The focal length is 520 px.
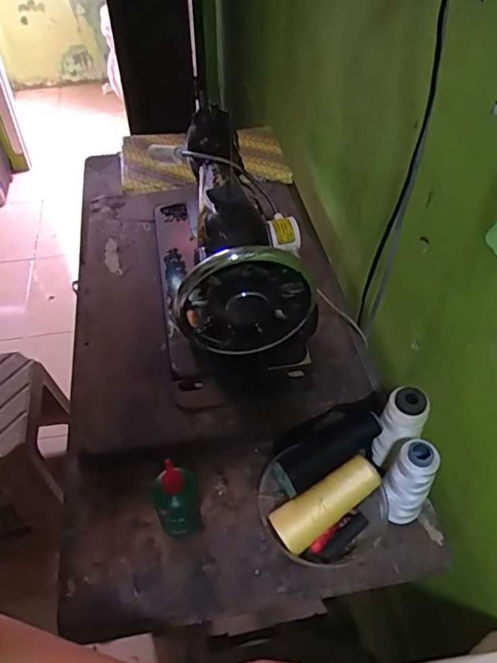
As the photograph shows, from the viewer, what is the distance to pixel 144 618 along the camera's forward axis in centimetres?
48.8

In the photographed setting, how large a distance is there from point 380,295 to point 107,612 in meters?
0.475

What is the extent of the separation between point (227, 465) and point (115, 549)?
14.4 centimetres

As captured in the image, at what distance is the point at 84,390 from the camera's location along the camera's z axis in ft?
2.125

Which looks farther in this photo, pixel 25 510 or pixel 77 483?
pixel 25 510

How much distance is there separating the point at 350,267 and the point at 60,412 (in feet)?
2.941

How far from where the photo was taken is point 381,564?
51.9cm

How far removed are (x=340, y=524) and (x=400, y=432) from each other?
0.363ft

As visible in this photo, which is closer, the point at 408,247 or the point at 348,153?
the point at 408,247

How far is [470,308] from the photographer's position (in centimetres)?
52.3

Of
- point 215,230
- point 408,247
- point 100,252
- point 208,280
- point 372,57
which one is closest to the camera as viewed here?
point 208,280

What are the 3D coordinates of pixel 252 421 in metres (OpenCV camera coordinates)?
(0.005, 0.106, 0.612)

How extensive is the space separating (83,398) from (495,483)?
18.49 inches

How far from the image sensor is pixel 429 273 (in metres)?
0.603

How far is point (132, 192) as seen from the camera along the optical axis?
0.921 m

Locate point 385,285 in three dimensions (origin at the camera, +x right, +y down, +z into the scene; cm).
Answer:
(17.5, -5.8, 66.6)

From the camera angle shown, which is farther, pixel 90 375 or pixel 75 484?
pixel 90 375

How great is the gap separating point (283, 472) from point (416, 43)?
0.495 metres

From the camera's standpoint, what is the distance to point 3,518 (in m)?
1.081

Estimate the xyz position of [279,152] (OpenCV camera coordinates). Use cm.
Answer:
(6.4, -36.4, 105.6)

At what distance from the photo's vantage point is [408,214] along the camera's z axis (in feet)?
1.944

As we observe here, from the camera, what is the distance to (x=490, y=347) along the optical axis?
1.632 ft

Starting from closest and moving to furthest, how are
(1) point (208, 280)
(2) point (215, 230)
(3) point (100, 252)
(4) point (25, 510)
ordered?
(1) point (208, 280) < (2) point (215, 230) < (3) point (100, 252) < (4) point (25, 510)
